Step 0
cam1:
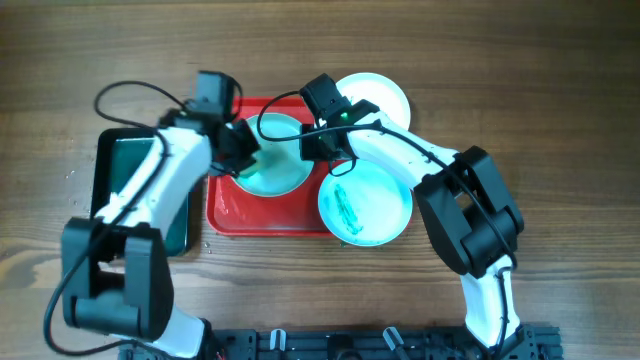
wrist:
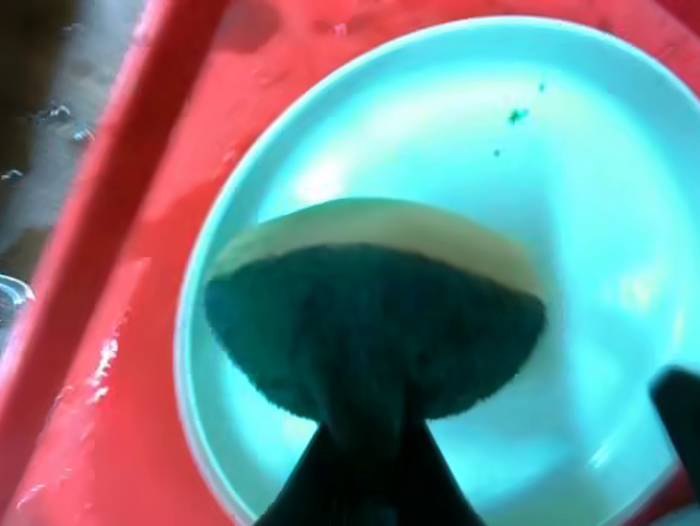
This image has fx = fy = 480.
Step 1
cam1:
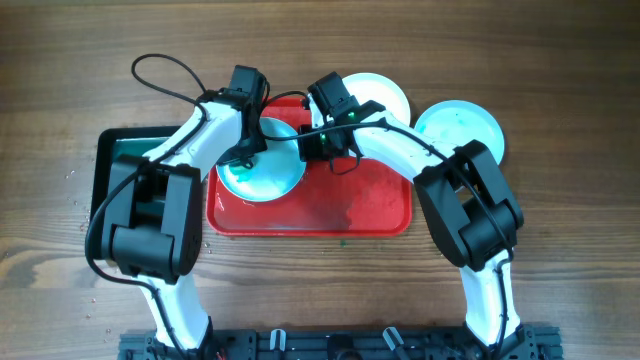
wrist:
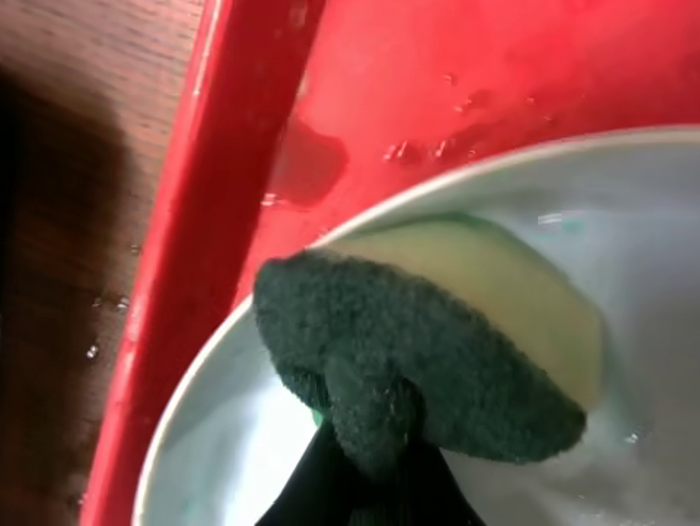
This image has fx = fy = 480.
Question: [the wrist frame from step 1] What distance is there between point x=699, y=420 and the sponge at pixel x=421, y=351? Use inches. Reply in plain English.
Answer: roughly 2.3 inches

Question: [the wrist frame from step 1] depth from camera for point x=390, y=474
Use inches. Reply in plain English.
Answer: It's about 2.6 inches away.

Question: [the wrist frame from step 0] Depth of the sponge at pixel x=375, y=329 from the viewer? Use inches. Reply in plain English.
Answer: About 3.1 inches.

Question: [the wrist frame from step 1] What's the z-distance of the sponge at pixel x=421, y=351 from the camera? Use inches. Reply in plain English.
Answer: Roughly 2.7 inches from the viewpoint.

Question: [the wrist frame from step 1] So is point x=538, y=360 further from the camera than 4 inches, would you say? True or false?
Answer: False.

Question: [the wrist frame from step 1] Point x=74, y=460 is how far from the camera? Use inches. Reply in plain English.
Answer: It's roughly 4.9 inches from the lens.

